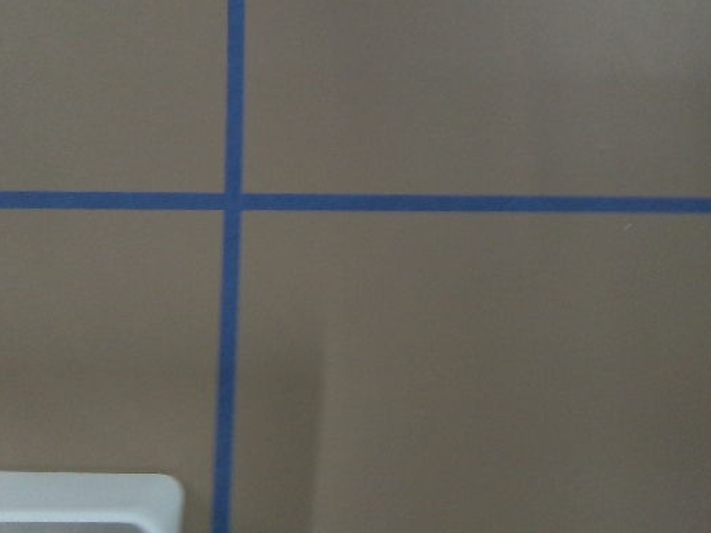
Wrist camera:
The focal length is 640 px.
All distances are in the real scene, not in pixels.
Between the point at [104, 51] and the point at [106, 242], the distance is 110 millimeters.
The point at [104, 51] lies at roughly 372 millimeters from the camera.
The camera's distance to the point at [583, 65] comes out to 402 millimeters.
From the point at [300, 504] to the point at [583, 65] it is 318 millimeters.
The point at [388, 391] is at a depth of 375 millimeters.
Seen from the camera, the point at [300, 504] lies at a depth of 365 millimeters.
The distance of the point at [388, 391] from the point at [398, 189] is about 119 millimeters.
